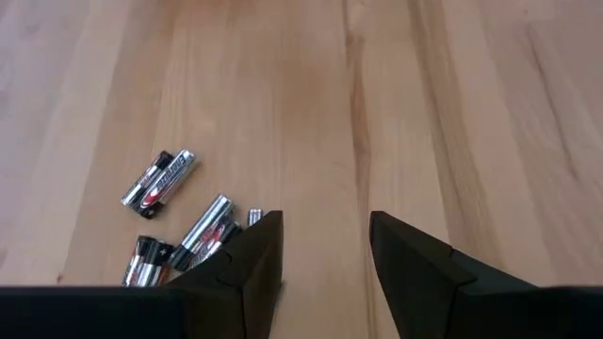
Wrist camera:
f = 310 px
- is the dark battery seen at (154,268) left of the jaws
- Yep
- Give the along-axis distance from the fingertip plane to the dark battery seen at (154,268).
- 4.6 cm
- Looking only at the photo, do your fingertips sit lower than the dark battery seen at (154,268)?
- Nope
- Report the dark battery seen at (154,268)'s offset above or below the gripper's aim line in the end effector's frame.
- Down: 5.4 cm
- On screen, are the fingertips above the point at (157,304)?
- Yep
